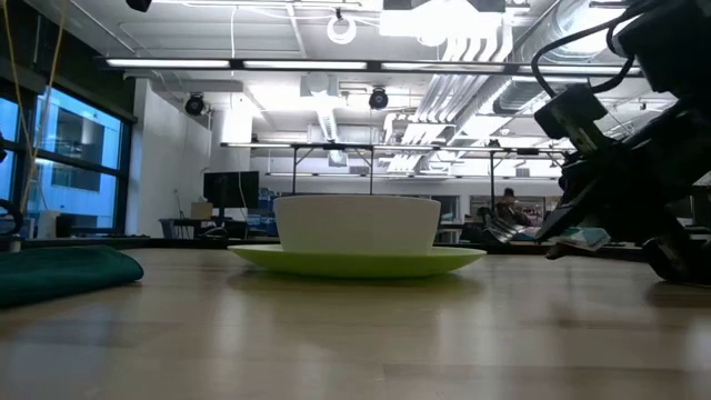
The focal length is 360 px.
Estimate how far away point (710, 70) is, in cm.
27.1
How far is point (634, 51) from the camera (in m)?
0.300
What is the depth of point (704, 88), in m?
0.294
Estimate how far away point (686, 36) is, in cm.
26.8
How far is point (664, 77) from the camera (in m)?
0.289
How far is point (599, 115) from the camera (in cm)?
27.0
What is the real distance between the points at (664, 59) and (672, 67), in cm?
0.8
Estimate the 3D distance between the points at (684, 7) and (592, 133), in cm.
10.2
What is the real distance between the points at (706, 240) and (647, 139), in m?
0.084
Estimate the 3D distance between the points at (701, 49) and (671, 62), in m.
0.018
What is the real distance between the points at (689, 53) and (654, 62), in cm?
2.1
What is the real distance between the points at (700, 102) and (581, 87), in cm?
10.2
